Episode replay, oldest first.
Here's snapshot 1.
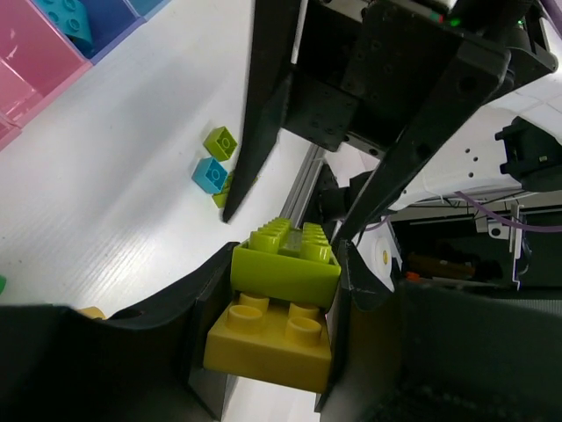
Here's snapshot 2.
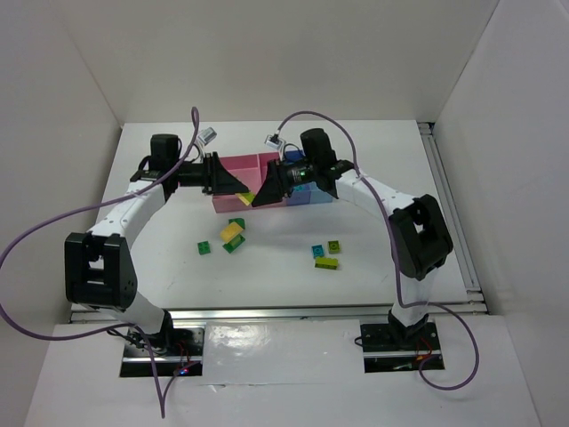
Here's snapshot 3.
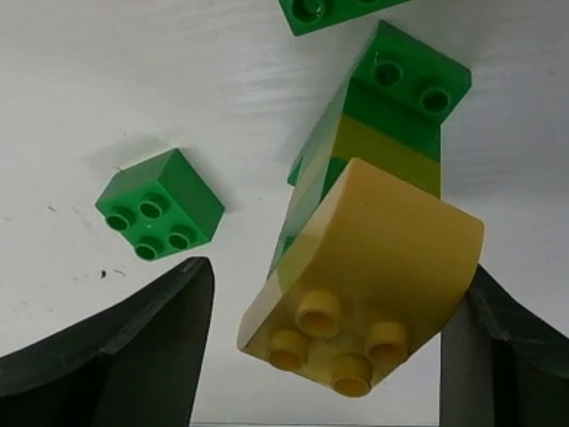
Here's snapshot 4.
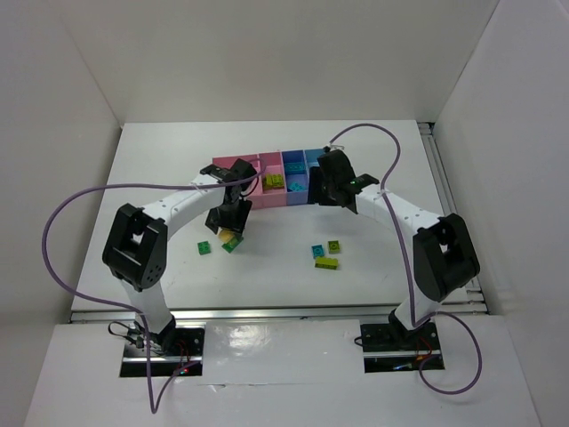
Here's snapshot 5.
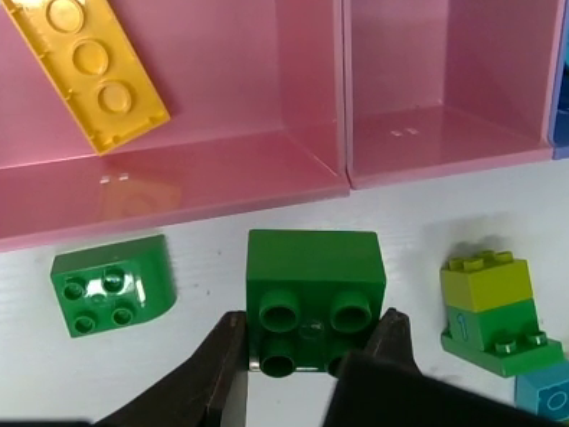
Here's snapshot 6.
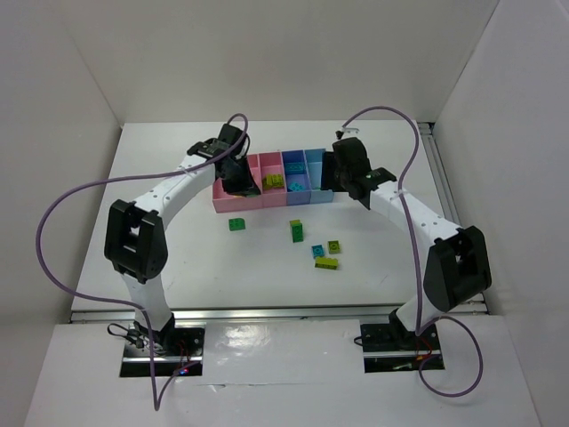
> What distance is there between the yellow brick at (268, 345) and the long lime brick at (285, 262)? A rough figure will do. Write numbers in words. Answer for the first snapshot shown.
Thirty millimetres.
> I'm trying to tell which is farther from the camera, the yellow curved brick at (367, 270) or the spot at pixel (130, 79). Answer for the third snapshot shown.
The spot at pixel (130, 79).
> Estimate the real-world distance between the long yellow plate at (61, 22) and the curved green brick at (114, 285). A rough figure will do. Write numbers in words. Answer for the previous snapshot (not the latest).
One hundred two millimetres.
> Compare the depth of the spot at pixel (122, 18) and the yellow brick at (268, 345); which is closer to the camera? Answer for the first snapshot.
The yellow brick at (268, 345).
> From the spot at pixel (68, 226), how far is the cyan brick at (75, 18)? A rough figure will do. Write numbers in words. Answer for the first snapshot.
One hundred sixty-eight millimetres.
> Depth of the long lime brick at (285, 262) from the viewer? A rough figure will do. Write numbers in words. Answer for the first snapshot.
One hundred ten millimetres.
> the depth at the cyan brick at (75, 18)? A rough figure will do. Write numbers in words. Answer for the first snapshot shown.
Two hundred seventy-one millimetres.
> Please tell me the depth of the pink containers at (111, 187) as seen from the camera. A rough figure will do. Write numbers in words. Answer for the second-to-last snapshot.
One hundred ninety-three millimetres.
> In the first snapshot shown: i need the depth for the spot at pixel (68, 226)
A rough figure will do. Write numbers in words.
Two hundred eighty-nine millimetres.
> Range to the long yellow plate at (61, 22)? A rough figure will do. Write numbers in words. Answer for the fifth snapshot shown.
Two hundred three millimetres.
